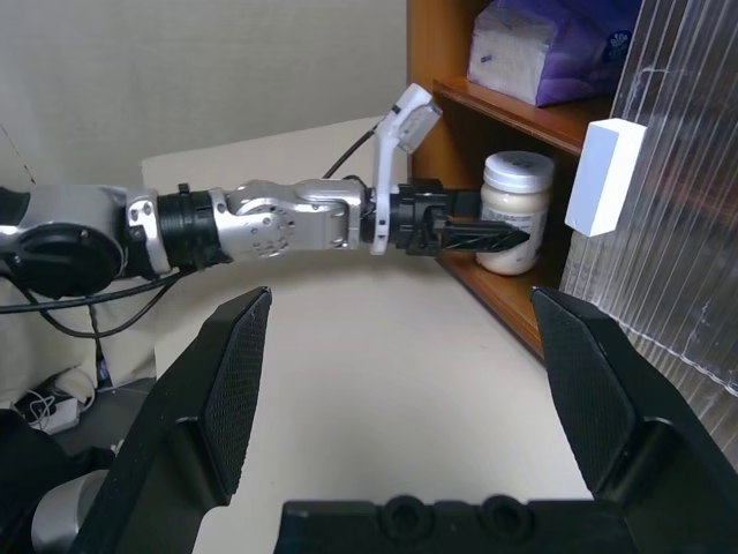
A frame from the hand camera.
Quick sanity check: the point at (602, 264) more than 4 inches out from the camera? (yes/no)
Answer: Yes
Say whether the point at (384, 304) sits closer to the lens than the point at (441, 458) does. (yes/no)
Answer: No
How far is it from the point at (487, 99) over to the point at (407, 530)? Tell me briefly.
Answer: Looks like 11.9 inches.
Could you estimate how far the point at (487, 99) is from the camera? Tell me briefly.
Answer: 12.2 inches or so.
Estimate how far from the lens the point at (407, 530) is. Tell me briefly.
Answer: Around 2.4 inches.
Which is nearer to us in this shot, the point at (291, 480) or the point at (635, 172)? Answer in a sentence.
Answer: The point at (635, 172) is nearer.
